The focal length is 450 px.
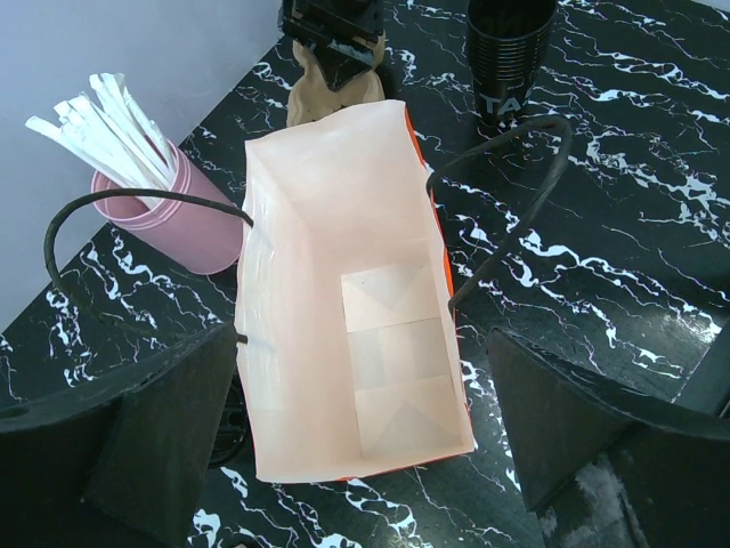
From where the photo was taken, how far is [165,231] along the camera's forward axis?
0.469 metres

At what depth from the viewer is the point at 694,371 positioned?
1.418ft

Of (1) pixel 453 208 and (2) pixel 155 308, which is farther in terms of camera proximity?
(2) pixel 155 308

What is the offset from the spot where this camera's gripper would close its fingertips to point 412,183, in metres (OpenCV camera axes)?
(0.039, -0.097, 0.213)

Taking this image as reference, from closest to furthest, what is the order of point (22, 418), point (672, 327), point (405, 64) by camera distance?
point (22, 418) < point (672, 327) < point (405, 64)

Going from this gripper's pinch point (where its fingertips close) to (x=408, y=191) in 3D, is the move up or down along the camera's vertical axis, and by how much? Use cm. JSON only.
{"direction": "up", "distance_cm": 9.2}

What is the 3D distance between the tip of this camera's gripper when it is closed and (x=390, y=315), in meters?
0.365

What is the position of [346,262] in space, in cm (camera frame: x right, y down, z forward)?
(-2.4, -1.9, 51.4)

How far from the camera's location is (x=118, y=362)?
0.566m

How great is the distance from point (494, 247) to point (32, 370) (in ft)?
2.039

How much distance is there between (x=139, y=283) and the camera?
600mm

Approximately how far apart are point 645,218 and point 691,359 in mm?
157

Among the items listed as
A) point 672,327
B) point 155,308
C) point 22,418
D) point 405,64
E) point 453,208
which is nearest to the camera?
point 22,418

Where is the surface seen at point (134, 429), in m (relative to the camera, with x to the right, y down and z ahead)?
(-0.045, 0.029, 0.085)

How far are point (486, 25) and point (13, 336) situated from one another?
738 mm

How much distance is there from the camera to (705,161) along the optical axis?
497 millimetres

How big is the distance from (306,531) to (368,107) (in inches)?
16.20

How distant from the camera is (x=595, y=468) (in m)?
0.081

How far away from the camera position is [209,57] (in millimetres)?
629

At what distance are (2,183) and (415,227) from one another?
0.485 meters

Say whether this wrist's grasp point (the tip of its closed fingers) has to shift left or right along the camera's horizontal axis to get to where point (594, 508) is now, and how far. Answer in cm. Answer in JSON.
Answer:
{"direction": "right", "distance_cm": 4.4}

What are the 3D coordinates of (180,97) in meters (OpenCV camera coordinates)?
(-0.265, -0.258, 0.630)

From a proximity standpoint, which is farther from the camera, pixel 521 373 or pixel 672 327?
pixel 672 327

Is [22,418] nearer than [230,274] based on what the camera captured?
Yes

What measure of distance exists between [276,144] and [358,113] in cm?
5.9

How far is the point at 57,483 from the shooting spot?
0.064 m

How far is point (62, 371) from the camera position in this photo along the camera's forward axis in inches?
22.80
